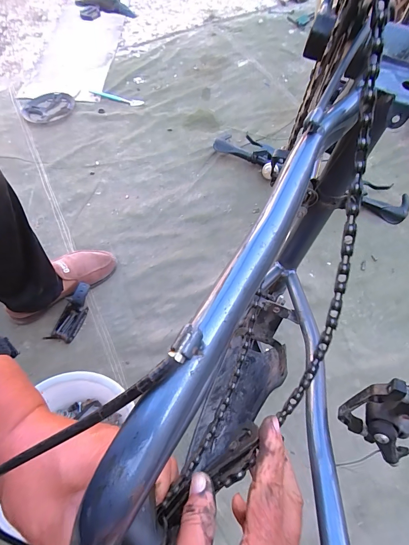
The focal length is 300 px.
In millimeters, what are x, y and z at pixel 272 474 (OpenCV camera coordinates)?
(46, 136, 203)

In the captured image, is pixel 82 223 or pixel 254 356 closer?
pixel 254 356

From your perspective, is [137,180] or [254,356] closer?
[254,356]

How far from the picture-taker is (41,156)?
935mm

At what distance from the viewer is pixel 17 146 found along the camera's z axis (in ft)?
3.214

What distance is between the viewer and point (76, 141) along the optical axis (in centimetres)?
97.2

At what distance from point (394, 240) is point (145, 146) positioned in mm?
769

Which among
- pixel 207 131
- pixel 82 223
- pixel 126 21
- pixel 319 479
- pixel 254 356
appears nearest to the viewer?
pixel 319 479

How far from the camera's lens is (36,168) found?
0.916 m

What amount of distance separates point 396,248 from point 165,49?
1.109 m

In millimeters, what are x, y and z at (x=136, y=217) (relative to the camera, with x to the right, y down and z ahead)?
(-187, -153, 833)

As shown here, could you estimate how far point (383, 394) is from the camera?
0.750ft

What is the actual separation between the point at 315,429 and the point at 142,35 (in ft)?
4.945

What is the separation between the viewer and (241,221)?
816 mm

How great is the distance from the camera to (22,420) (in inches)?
8.86

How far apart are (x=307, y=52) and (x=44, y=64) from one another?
1348mm

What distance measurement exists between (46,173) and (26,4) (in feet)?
3.945

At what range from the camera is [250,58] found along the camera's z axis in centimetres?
111.2

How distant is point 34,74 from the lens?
45.51 inches

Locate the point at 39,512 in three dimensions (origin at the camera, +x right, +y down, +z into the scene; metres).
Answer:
(-0.110, 0.159, 0.201)

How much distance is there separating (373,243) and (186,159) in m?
0.582

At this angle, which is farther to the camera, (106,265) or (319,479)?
(106,265)

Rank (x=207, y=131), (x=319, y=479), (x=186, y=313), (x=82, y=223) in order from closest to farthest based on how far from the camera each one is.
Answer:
1. (x=319, y=479)
2. (x=186, y=313)
3. (x=82, y=223)
4. (x=207, y=131)
